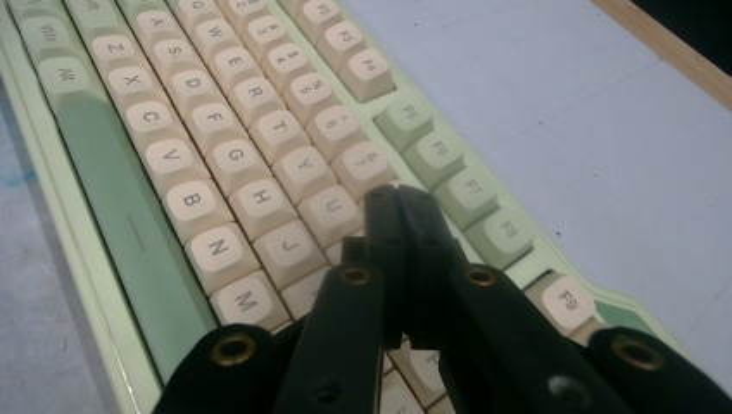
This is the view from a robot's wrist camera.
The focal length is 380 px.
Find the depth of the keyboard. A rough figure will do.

14 cm

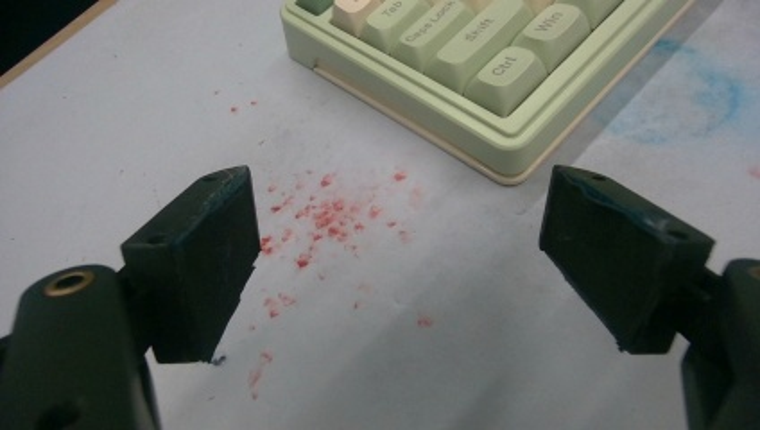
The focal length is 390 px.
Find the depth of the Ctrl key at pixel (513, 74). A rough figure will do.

12 cm

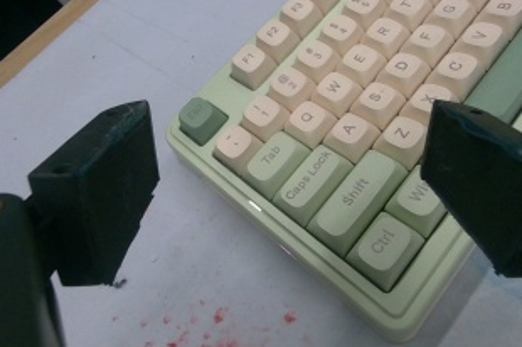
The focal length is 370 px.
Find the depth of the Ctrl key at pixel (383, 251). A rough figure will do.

12 cm

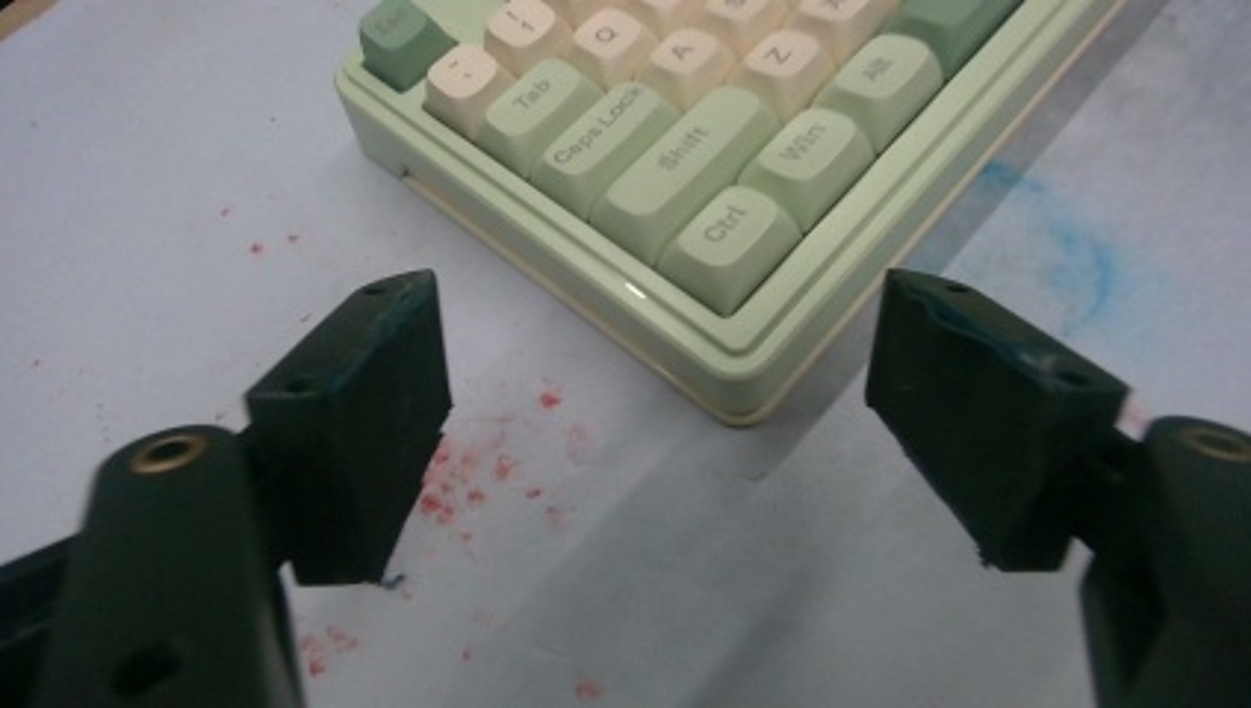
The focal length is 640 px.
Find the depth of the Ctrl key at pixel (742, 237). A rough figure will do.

12 cm

